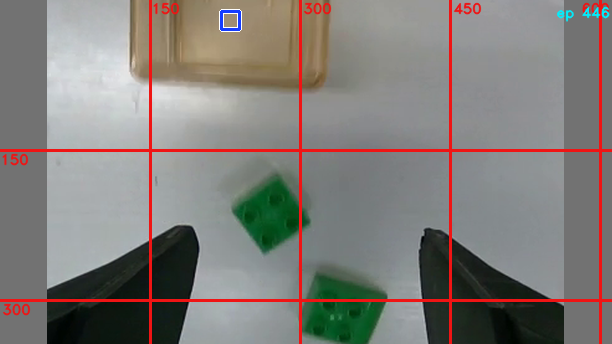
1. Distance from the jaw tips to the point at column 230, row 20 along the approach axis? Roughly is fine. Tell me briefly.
It's 6 inches.
